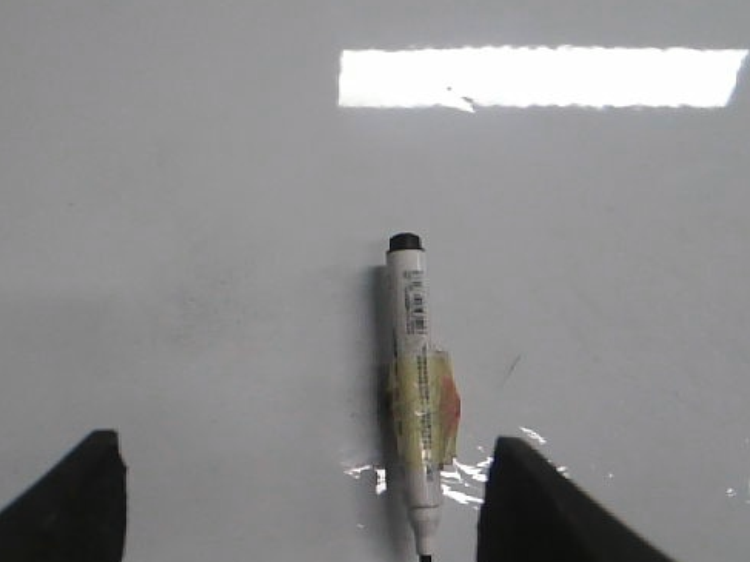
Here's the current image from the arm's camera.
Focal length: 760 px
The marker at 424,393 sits 183 millimeters from the gripper's fingertips.
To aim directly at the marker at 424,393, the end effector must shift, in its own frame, down.
